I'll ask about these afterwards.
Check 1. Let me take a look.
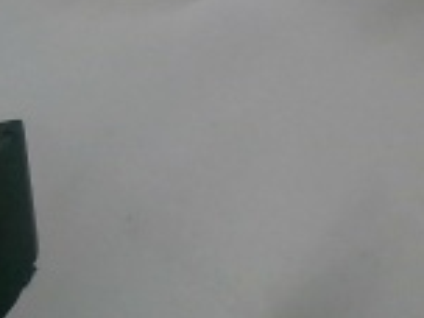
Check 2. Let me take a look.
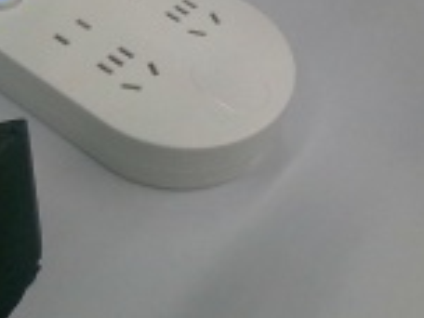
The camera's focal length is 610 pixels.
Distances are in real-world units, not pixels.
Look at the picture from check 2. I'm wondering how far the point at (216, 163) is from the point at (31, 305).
Straight line: 8.4 centimetres.
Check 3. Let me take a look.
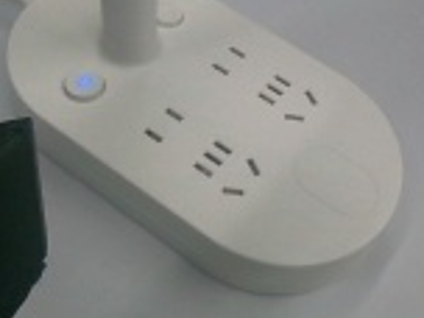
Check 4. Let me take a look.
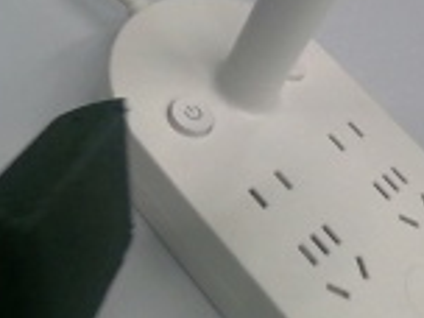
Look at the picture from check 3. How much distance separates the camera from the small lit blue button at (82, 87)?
Depth: 24.3 centimetres.
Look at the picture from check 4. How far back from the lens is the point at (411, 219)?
It's about 21.5 centimetres away.
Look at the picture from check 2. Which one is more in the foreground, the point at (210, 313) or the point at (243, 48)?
The point at (210, 313) is nearer the lens.
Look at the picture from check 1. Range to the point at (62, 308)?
Roughly 17.7 centimetres from the viewpoint.
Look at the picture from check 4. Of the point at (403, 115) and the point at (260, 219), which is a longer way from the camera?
It's the point at (403, 115).
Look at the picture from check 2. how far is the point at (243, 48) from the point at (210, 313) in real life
The distance is about 11.3 centimetres.
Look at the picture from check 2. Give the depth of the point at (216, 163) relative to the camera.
Estimated at 24.6 centimetres.
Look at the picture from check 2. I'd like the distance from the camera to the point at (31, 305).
Around 22.6 centimetres.
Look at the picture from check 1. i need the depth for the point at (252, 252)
Somewhere near 19.8 centimetres.
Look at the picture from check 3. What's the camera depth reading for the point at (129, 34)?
Close to 23.9 centimetres.
